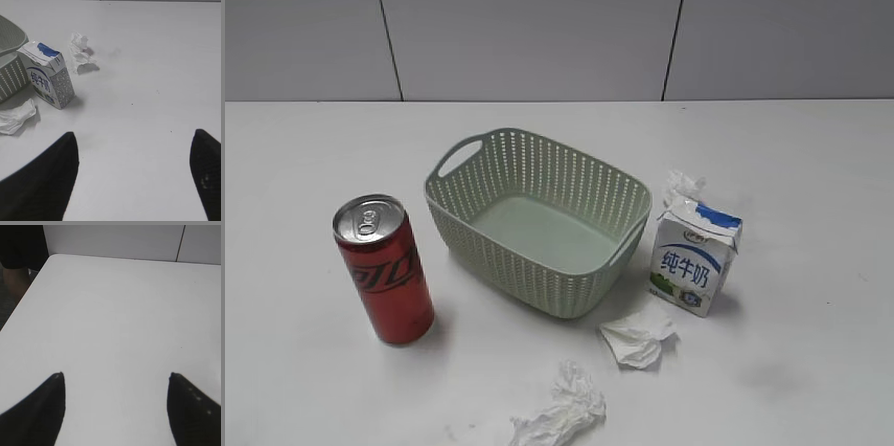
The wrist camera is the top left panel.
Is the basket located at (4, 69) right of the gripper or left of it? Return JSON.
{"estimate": "left"}
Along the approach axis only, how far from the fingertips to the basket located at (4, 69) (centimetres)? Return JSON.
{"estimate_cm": 27.9}
